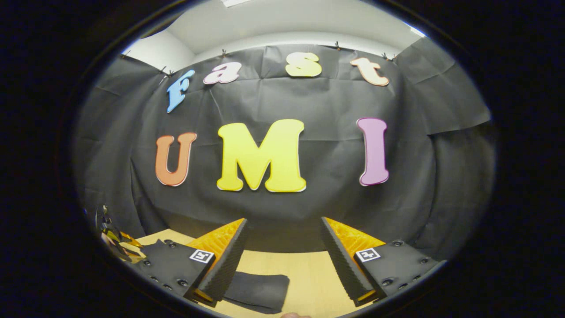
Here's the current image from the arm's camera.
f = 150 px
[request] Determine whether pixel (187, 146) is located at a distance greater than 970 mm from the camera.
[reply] No
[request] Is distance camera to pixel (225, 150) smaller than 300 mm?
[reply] No
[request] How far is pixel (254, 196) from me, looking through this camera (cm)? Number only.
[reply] 55.7
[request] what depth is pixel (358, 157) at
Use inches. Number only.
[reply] 21.6
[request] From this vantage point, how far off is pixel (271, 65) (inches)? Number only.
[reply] 27.7
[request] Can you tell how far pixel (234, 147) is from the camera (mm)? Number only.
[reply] 594
